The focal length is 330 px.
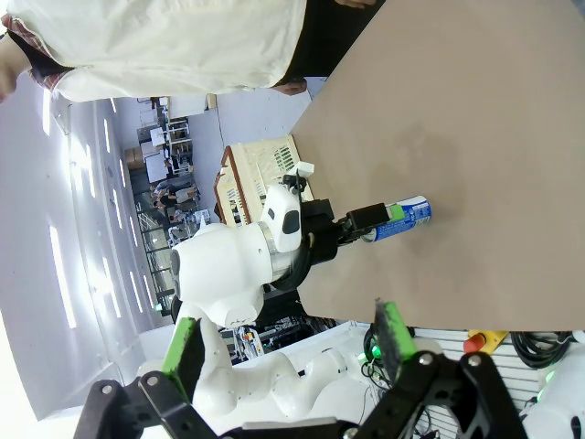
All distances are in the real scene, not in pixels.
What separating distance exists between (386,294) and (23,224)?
2990 mm

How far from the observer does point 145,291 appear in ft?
17.11

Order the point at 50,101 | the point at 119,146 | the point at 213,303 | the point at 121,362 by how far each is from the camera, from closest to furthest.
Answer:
the point at 213,303 → the point at 50,101 → the point at 121,362 → the point at 119,146

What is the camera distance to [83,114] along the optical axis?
4.46 metres

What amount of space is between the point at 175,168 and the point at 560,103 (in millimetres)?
5725

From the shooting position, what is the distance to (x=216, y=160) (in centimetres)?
512.5

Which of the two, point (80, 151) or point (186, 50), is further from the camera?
point (80, 151)

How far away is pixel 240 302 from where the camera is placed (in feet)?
1.42

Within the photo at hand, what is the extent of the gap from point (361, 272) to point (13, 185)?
2.95m

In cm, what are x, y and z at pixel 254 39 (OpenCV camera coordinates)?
(-8.0, -38.6, 61.2)

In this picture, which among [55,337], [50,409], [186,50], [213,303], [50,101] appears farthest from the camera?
[50,101]

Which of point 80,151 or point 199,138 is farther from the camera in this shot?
point 199,138

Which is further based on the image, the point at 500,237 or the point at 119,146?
the point at 119,146

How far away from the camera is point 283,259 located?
0.45 metres

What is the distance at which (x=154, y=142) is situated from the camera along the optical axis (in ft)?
17.31

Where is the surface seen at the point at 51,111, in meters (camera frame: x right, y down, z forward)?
(-3.011, -1.429, 3.179)

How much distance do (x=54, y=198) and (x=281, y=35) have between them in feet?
11.87

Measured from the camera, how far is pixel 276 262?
44.7 centimetres

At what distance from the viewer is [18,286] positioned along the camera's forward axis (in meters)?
1.93

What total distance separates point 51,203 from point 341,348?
3452 mm

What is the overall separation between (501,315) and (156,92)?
824mm

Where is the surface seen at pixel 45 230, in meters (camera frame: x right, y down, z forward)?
(-2.497, 0.052, 2.684)

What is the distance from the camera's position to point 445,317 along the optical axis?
580mm
